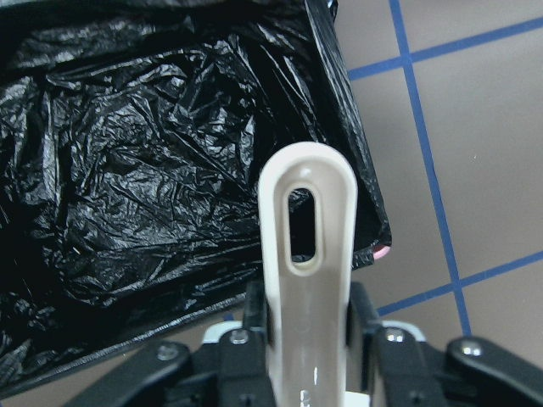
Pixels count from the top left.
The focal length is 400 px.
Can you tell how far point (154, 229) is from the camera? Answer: 36.4 centimeters
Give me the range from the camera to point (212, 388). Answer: 7.9 centimeters
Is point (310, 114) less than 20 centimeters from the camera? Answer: No
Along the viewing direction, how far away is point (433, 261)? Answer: 41.7 centimeters
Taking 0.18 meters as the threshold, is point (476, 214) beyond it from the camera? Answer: Yes
